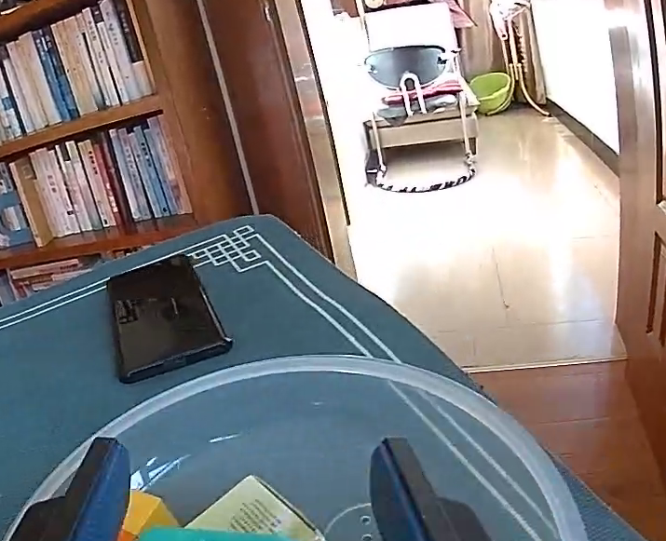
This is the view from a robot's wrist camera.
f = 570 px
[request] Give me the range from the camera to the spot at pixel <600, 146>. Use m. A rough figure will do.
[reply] 2.9
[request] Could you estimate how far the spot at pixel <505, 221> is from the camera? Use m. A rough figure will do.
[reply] 2.4
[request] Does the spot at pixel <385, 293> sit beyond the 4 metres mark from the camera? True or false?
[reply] False.
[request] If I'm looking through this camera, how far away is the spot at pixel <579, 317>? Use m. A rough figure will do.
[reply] 1.6
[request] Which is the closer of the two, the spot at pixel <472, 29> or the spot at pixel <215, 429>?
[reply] spot at pixel <215, 429>
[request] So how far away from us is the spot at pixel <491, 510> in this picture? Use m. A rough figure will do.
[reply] 0.2
